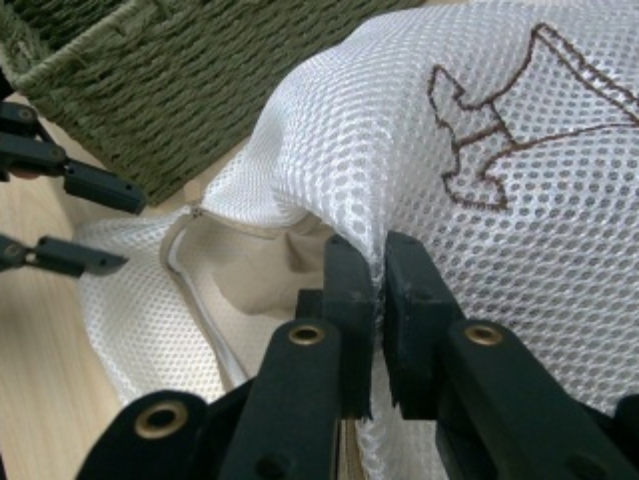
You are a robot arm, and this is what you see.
In terms of depth, which comes first from the camera: the brown stitched emblem @ (x=526, y=111) or point (x=102, y=311)?
(A) point (x=102, y=311) (B) the brown stitched emblem @ (x=526, y=111)
Answer:
(B) the brown stitched emblem @ (x=526, y=111)
How far is point (x=100, y=107) from where the picture was taken?
(A) 88.9 centimeters (B) 13.1 centimeters (C) 24.8 centimeters (D) 47.0 centimeters
Answer:
(C) 24.8 centimeters
Which would the camera see as farther away: point (x=412, y=285) or point (x=118, y=143)?
(A) point (x=412, y=285) (B) point (x=118, y=143)
Answer:
(B) point (x=118, y=143)
Relative to the camera, is point (x=558, y=199) nearer than point (x=160, y=403)?
(A) No (B) Yes
Answer:
(A) No
